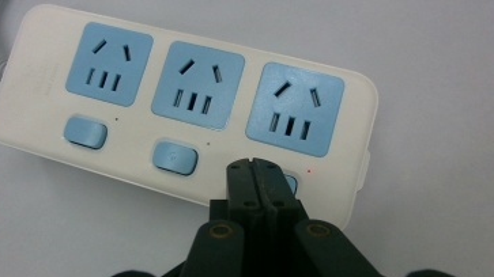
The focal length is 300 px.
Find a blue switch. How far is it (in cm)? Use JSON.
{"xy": [173, 156], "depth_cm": 12.3}
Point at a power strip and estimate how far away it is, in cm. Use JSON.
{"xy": [143, 103], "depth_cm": 12.9}
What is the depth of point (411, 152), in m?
0.14
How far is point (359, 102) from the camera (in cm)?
12.0
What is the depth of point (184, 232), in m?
0.15
